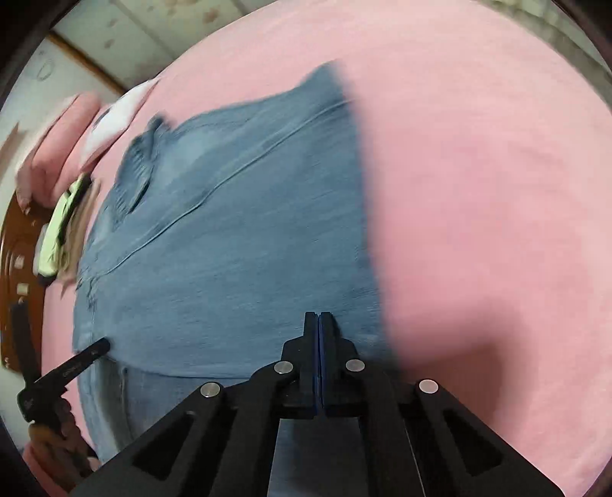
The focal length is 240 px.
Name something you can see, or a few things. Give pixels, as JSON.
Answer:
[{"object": "pink bed cover", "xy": [478, 191]}, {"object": "wooden headboard", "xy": [12, 275]}]

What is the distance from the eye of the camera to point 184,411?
58mm

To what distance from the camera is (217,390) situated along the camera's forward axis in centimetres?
6.9

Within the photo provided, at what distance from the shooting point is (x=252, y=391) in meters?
0.07

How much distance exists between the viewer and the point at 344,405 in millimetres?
67

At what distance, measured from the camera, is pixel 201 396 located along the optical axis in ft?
0.21

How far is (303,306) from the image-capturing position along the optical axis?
13.0 cm
